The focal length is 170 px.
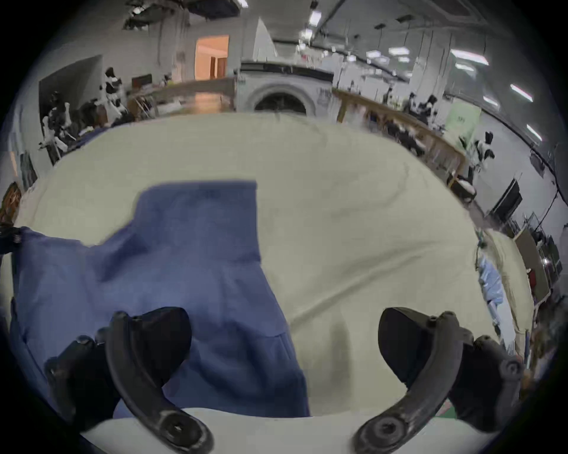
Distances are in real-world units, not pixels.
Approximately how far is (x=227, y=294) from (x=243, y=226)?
0.076 metres

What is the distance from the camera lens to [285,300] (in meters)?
0.134

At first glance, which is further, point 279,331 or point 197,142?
point 197,142

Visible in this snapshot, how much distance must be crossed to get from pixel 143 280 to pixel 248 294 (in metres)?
0.104

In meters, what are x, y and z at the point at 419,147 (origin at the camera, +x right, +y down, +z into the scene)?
(2.931, -1.713, 2.584)

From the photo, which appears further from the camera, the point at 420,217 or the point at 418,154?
the point at 418,154

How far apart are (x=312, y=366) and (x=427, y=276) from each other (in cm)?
18.7

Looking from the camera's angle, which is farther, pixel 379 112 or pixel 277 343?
pixel 379 112

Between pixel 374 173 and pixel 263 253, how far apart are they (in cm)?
30.6

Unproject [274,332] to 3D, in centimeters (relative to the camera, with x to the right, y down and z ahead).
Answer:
(-0.8, 8.0, 11.2)

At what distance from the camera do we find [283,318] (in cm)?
12.2

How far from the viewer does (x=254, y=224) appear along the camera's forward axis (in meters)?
0.184

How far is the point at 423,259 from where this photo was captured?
18.3cm

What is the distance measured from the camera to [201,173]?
239 millimetres

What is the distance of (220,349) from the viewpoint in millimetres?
99

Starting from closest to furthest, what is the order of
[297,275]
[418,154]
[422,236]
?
1. [297,275]
2. [422,236]
3. [418,154]

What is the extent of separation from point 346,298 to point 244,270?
98mm

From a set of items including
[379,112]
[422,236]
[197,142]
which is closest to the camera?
[422,236]

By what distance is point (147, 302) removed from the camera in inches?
4.15

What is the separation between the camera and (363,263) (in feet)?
0.551

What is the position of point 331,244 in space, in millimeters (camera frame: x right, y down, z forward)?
(52, 20, 179)

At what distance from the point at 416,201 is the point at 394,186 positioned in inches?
2.37

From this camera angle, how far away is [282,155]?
306 mm
